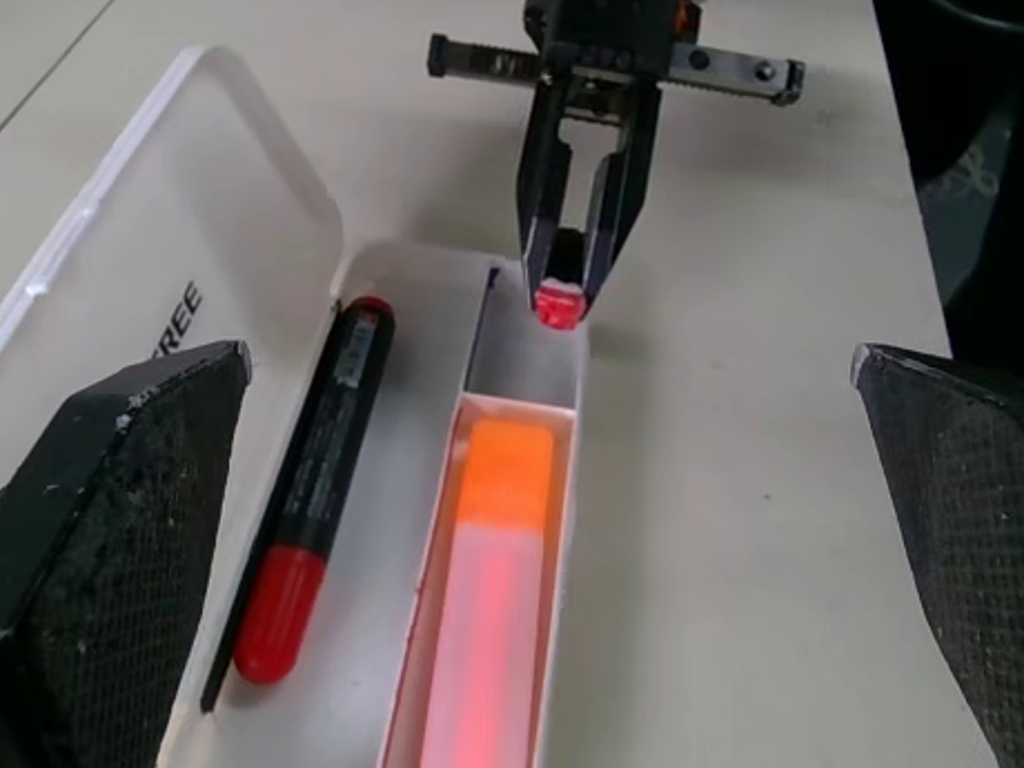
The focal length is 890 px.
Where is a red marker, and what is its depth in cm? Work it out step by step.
Location: (314, 484)
Opposite edges: (279, 481), (343, 499)
Span in the image = √((343 - 279)² + (499 - 481)²) = 66 px
Physical span ≈ 1.9 cm
Distance from the camera = focal length × physical span / span in the image = 890 × 1.9 / 66 = 25.6 cm
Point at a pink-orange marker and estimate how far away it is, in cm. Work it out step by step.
Location: (481, 682)
Opposite edges: (438, 627), (538, 636)
Span in the image = √((538 - 438)² + (636 - 627)²) = 100 px
Physical span ≈ 2.6 cm
Distance from the camera = focal length × physical span / span in the image = 890 × 2.6 / 100 = 23.1 cm
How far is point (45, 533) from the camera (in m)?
0.062
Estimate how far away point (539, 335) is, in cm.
31.0
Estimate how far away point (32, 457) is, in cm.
6.9
